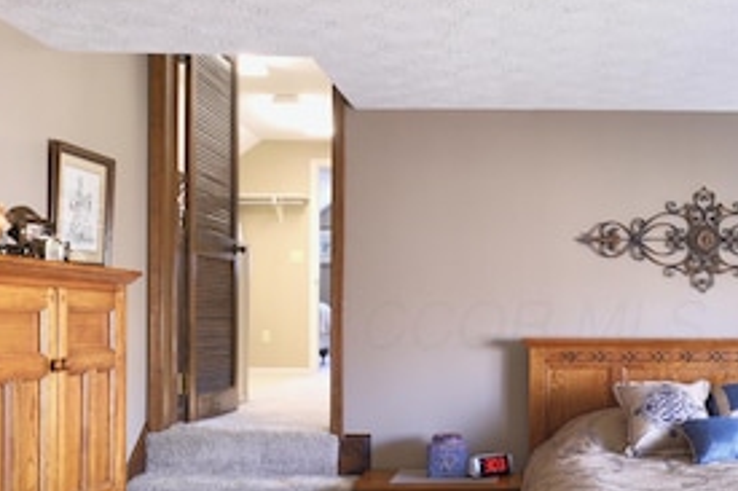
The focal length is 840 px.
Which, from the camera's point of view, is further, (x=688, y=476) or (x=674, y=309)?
(x=674, y=309)

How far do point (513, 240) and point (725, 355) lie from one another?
1.19 metres

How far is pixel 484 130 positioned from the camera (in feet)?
13.9

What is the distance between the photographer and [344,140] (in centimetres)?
434

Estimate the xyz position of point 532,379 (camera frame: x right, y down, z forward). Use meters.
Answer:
(0.80, 0.65, 3.98)

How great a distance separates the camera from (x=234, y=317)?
5.17m

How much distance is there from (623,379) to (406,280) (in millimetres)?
1186

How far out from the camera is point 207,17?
10.3 ft

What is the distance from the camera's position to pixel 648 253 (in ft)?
13.2

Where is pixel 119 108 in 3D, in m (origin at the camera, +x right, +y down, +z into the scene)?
(-1.09, -0.60, 4.19)

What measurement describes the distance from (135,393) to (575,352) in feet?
6.88

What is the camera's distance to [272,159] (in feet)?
27.5

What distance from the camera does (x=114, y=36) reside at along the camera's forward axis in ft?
11.3

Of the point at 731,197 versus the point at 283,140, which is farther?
the point at 283,140

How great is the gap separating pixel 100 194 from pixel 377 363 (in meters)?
1.44

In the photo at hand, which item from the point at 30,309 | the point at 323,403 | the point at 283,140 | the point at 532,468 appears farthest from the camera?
the point at 283,140

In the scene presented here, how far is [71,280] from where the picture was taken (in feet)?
8.76

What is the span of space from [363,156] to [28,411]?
2261 mm

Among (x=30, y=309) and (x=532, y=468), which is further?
(x=532, y=468)

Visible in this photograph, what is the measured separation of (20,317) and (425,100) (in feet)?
7.43

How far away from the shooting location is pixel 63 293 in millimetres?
2632

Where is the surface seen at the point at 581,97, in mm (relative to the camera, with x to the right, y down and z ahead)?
(1001, -690, 3902)

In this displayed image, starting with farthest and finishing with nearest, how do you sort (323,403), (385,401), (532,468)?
(323,403) → (385,401) → (532,468)
